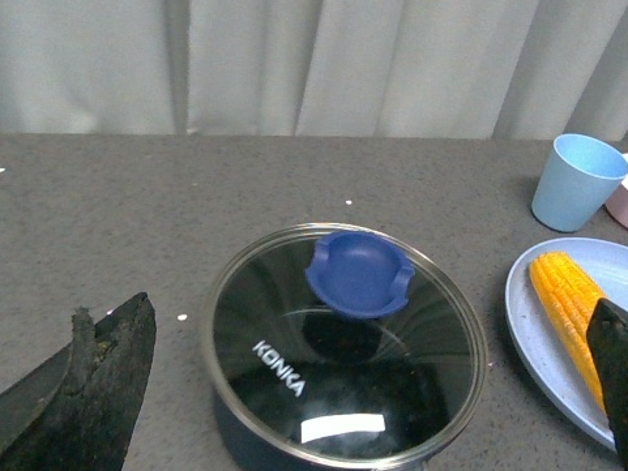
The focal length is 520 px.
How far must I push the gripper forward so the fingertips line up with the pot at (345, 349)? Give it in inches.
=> Approx. 5.5 inches
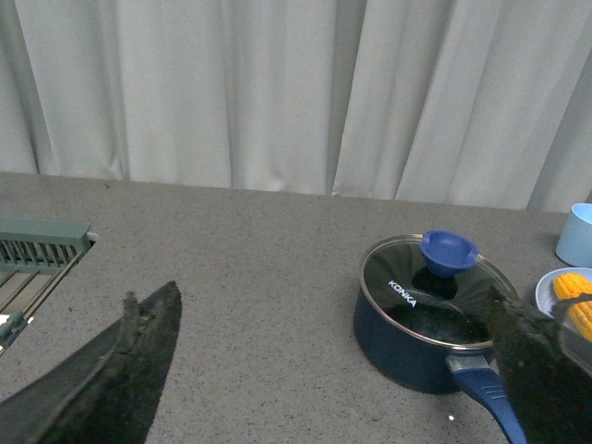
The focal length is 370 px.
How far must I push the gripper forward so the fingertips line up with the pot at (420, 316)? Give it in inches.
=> Approx. 7.3 inches
